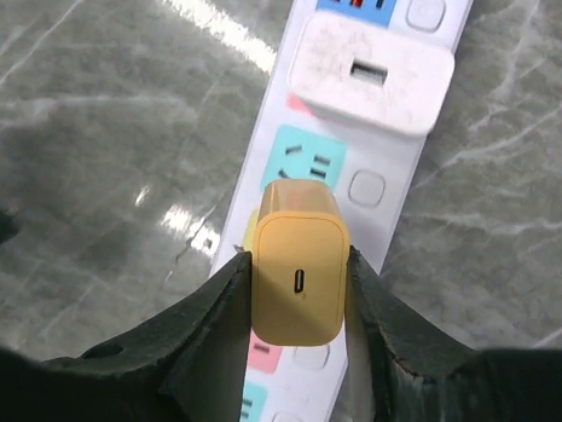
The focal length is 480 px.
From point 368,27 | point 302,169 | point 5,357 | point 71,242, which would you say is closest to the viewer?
point 5,357

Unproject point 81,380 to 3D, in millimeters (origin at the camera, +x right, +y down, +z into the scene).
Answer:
(-19, 16, 46)

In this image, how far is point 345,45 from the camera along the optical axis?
16.1 cm

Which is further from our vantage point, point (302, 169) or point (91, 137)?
point (91, 137)

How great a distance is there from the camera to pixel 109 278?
0.913ft

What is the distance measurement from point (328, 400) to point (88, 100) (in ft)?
0.672

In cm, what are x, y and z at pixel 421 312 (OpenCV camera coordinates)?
(7.5, 5.4, 25.0)

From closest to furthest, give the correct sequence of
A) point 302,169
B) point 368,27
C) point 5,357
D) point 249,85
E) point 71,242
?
point 5,357 < point 368,27 < point 302,169 < point 249,85 < point 71,242

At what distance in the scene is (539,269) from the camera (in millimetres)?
238

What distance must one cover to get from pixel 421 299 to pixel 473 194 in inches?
2.43

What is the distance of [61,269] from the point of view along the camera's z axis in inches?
11.14

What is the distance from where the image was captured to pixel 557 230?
235mm

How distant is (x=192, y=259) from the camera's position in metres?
0.269

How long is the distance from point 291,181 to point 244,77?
106 millimetres

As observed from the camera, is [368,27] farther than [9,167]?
No

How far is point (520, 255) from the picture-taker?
0.784 ft

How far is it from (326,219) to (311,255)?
0.037 ft

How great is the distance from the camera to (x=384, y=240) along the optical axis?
0.220 m

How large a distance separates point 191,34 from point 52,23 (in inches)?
3.16

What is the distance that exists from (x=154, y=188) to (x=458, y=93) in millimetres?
171

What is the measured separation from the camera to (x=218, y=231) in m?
0.265

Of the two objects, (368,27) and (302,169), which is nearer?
(368,27)

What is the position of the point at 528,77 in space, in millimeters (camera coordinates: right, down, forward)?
(125, -67, 230)
